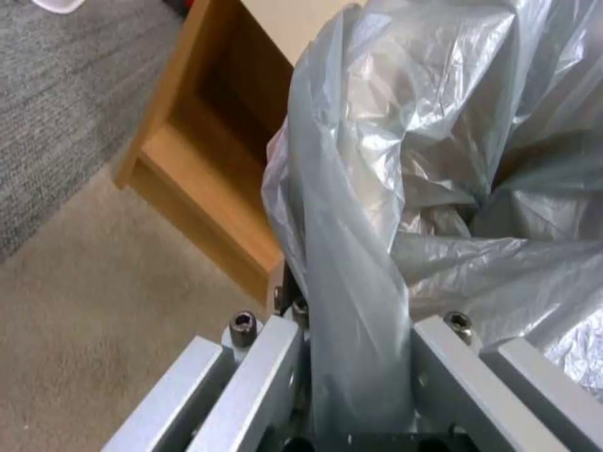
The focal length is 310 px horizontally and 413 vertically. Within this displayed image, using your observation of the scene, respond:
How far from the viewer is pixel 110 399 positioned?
328 millimetres

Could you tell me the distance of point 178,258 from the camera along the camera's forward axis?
46.0 centimetres

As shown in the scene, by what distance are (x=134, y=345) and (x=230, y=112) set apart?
37.9cm

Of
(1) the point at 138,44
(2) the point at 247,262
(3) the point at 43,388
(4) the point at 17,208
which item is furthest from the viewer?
(1) the point at 138,44

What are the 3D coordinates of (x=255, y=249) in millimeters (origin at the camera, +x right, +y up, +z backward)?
(-73, -28, -491)

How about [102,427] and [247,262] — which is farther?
[247,262]

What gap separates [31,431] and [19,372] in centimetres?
4.3

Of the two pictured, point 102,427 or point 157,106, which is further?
point 157,106

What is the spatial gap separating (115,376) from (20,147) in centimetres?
24.2

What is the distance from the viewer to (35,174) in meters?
0.371

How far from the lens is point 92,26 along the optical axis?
1.788ft

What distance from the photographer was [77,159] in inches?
16.45

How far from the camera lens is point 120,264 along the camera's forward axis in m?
0.397

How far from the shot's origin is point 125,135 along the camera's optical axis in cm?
49.2

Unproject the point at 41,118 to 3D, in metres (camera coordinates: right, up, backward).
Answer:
(-0.348, 0.108, -0.406)

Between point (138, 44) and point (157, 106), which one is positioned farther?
point (138, 44)

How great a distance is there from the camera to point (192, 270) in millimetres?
469

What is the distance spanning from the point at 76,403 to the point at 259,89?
519mm

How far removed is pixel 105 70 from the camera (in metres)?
0.523

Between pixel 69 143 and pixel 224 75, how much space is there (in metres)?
0.322

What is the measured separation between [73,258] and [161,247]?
0.110m

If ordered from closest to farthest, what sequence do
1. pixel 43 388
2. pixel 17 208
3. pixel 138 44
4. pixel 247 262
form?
pixel 43 388, pixel 17 208, pixel 247 262, pixel 138 44

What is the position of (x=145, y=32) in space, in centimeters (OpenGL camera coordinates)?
(-33.3, 30.9, -64.9)
